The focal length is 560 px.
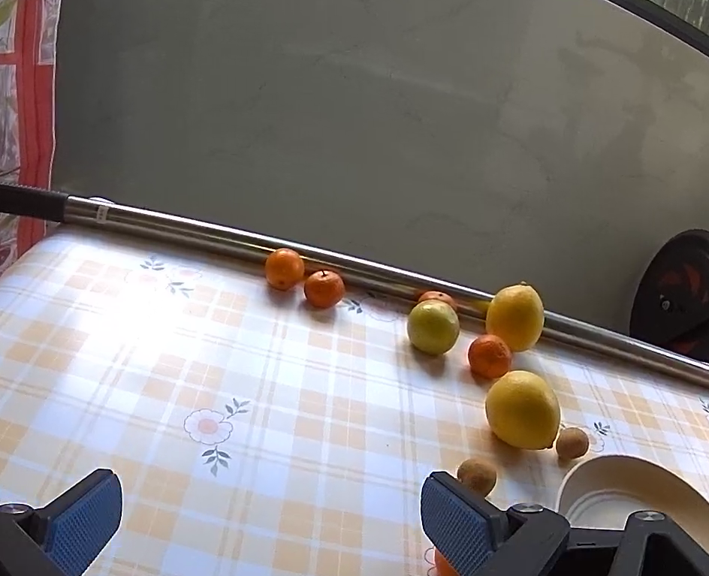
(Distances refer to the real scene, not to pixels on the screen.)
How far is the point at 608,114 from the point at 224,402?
57.11 inches

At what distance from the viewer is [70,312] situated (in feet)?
1.31

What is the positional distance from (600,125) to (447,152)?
0.46 metres

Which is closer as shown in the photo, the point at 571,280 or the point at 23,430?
the point at 23,430

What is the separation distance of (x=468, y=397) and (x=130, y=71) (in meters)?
1.34

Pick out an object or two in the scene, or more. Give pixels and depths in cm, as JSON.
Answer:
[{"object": "exercise bike", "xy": [708, 282], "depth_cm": 125.7}, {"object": "long metal pole", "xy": [205, 233], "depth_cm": 53.0}, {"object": "large lemon", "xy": [522, 408], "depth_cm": 39.0}]

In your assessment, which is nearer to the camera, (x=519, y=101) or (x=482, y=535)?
(x=482, y=535)

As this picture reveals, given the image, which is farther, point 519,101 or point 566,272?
point 566,272

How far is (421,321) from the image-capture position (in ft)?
1.56

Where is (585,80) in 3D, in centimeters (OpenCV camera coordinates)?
(64.5, -57.2, 138.1)

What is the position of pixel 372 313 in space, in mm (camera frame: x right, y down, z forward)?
(16, 23, 523)

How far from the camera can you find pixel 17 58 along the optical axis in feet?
2.35

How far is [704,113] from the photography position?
1.39 metres

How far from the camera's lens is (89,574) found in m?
0.23

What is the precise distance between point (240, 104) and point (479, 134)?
64.3 cm

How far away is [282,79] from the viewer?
4.596 ft

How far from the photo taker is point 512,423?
0.39 meters

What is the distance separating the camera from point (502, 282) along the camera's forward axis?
1.68 meters
